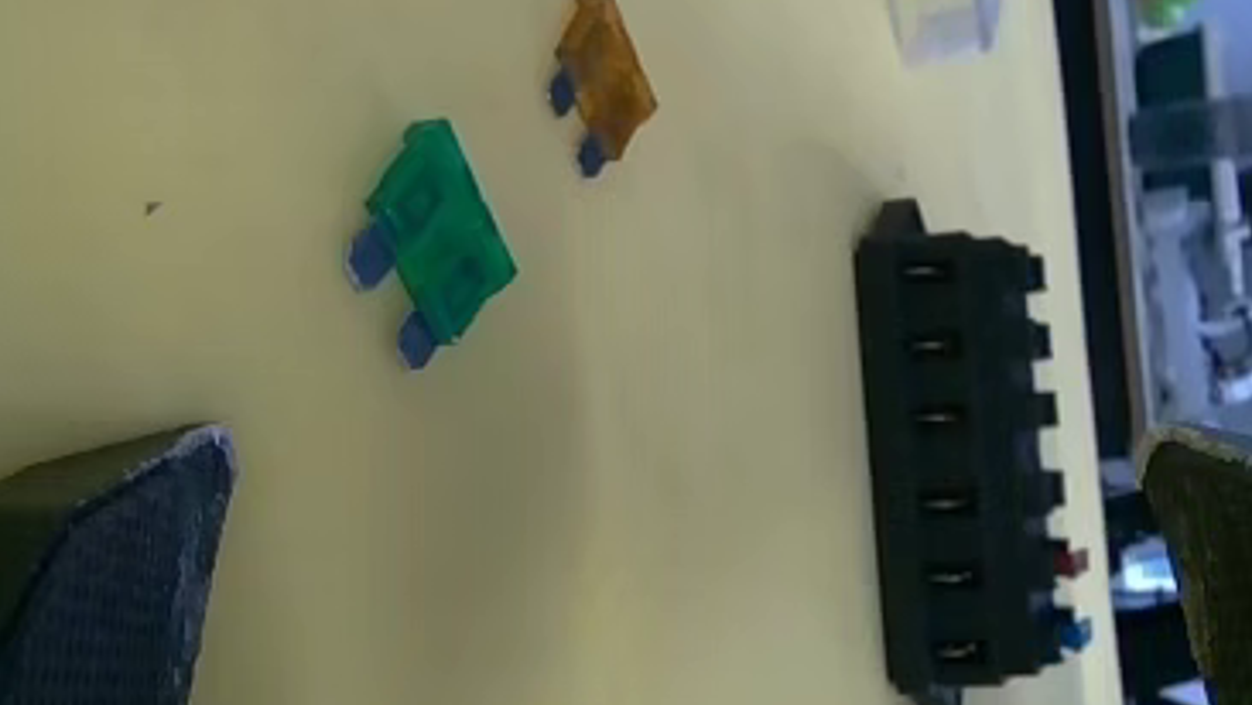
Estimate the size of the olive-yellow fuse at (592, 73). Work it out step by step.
Real span ≈ 1.8 cm
Endpoints: (569, 15), (624, 152)
Span in pixels = √((624 - 569)² + (152 - 15)²) = 148 px
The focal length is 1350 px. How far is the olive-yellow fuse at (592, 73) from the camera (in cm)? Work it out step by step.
Depth = focal length × real span / span in pixels = 1350 × 1.8 / 148 = 16.4 cm
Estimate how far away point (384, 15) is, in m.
0.130
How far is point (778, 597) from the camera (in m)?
0.215
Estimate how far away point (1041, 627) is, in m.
0.269
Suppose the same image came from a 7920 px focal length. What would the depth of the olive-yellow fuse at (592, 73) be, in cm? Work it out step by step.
Depth = focal length × real span / span in pixels = 7920 × 1.8 / 148 = 96.3 cm
